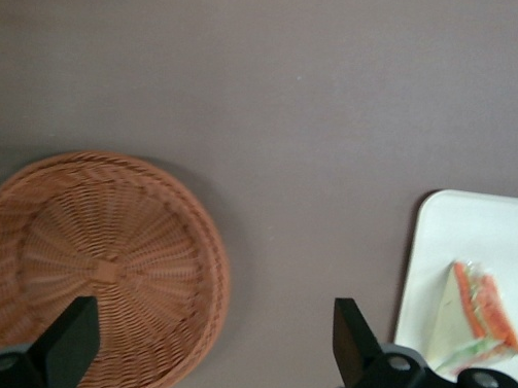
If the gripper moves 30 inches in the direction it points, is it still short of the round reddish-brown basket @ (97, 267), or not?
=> No.
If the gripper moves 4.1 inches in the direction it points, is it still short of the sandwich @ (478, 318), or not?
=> Yes.
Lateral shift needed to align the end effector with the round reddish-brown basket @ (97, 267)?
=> 16.7 centimeters to the left.
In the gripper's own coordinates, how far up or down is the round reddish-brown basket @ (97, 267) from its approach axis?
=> 10.9 centimeters down.
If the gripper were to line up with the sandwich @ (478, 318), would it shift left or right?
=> Right.
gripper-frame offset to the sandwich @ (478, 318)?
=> 26.3 centimeters to the right, 14.8 centimeters down, 24.5 centimeters forward.
